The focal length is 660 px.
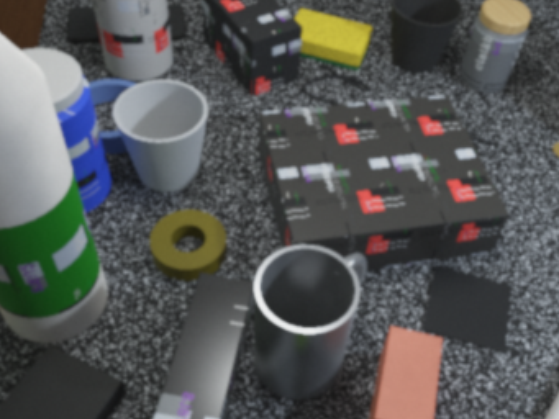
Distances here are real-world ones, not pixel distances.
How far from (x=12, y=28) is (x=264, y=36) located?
1.46m

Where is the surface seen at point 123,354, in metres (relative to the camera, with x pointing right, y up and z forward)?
(-0.131, -0.122, 0.558)

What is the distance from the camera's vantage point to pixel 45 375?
51.9cm

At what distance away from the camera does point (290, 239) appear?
1.892ft

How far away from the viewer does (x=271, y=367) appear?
0.51 m

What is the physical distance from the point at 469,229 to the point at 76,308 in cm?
35.3

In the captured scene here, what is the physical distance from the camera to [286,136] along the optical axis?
65.0cm

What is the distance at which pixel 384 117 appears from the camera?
675 millimetres

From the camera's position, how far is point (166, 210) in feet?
2.17

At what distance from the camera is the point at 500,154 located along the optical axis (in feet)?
2.41

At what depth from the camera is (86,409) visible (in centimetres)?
50.2

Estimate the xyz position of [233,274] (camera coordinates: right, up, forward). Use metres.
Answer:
(-0.042, -0.060, 0.615)

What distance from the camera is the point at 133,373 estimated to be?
0.55m

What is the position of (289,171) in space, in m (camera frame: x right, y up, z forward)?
(0.010, 0.036, 0.620)
